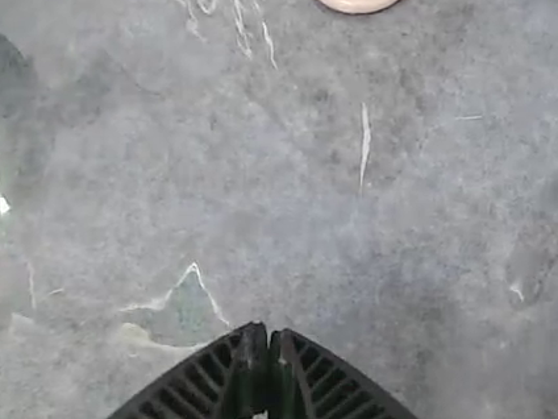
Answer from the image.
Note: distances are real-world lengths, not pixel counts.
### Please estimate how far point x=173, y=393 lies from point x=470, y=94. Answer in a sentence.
The straight-line distance between point x=173, y=393 and point x=470, y=94 is 5.0 inches.

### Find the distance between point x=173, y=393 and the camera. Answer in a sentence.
The camera is separated from point x=173, y=393 by 4.1 inches.

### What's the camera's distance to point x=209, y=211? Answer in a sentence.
From the lens, point x=209, y=211 is about 7.1 inches away.

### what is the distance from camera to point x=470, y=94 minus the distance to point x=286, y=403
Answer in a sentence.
The difference in camera distance, point x=470, y=94 minus point x=286, y=403, is 2.7 inches.

